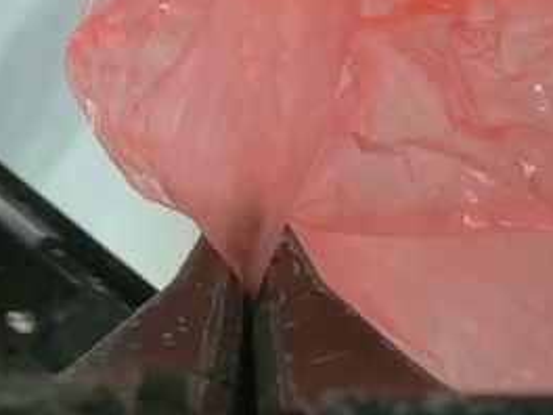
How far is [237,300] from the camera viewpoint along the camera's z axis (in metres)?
0.10

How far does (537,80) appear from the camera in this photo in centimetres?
27.4

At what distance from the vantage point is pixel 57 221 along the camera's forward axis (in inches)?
22.96

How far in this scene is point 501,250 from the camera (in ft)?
1.01

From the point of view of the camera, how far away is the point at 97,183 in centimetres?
57.3

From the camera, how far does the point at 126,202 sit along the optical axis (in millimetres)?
561

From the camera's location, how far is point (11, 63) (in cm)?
62.5

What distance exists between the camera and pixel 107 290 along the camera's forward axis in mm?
553

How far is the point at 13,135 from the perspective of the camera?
0.61 m

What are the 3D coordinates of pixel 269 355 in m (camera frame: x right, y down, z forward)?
(-0.001, 0.014, 0.088)

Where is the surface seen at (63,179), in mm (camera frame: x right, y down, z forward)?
(-139, -19, 584)

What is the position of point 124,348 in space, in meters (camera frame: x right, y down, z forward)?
(-0.015, 0.013, 0.088)
